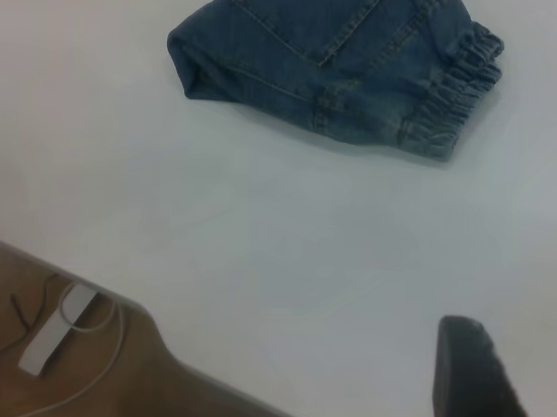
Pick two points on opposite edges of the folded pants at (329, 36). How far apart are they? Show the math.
Actual span ≈ 27.2 cm
Edge pixels: (209, 2), (495, 84)
Span in the image = √((495 − 209)² + (84 − 2)²) = 298 px
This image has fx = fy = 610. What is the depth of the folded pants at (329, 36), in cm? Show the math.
Distance = focal length × actual span ÷ span in the image = 610 × 27.2 ÷ 298 = 55.7 cm
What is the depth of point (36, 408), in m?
1.310
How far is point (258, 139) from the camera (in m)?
0.546
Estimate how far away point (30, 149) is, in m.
0.567
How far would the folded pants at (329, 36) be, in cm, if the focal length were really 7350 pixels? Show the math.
Distance = focal length × actual span ÷ span in the image = 7350 × 27.2 ÷ 298 = 670.9 cm
